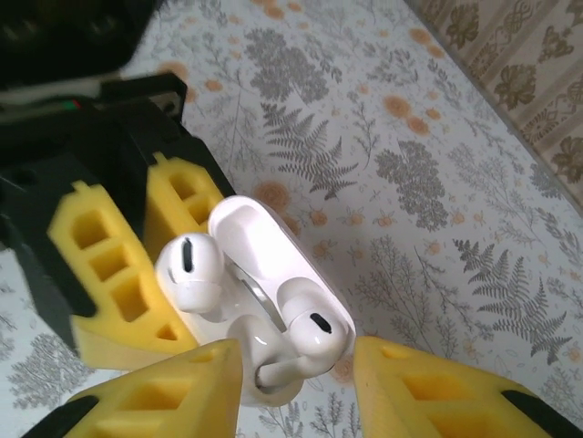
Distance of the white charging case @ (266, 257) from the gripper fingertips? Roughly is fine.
3 centimeters
